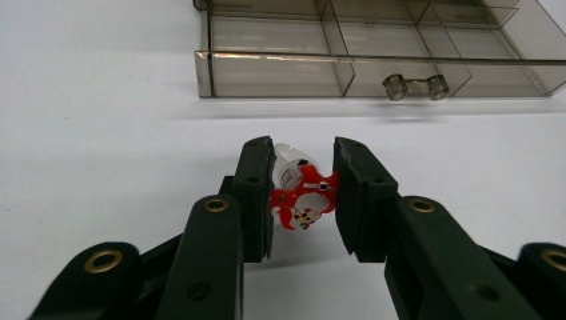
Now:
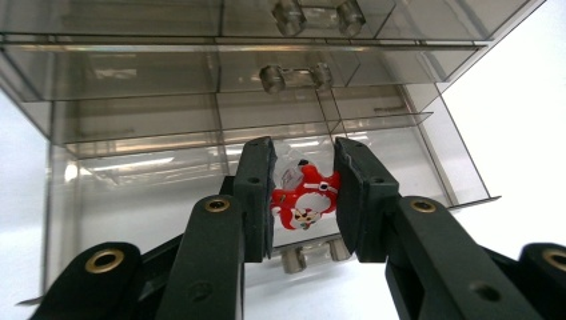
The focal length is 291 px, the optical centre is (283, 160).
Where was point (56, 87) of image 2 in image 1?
out of view
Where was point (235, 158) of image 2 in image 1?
[335, 33]
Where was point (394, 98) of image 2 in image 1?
[475, 10]
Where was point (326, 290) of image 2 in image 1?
[423, 131]
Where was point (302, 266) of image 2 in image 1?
[406, 91]
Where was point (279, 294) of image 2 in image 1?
[381, 126]
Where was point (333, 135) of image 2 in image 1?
[419, 29]
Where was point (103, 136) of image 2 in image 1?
[230, 8]
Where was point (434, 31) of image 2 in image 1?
out of view
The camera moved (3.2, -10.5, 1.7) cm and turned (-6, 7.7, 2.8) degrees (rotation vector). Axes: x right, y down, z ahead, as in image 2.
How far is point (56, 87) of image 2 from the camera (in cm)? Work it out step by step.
In image 1: out of view, so can't triangulate
Estimated depth ≈ 11.4 cm
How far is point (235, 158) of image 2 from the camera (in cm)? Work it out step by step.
In image 1: (335, 33)
Lens distortion: small
With the camera's turn undone = (335, 33) rotated by (6, -7.7, -2.8) degrees = (290, -5)
Disparity in y = -5 - 158 = -163 px
Pixels from centre = -5 - 160 = -165 px
Depth = (focal length × move down - pixels from centre × move ahead) / disparity = (291 × (-10.5) - (-165) × 1.7) / (-163) = (-3055.5 - (-280.5)) / (-163) = -2775 / (-163) = 17.0 cm
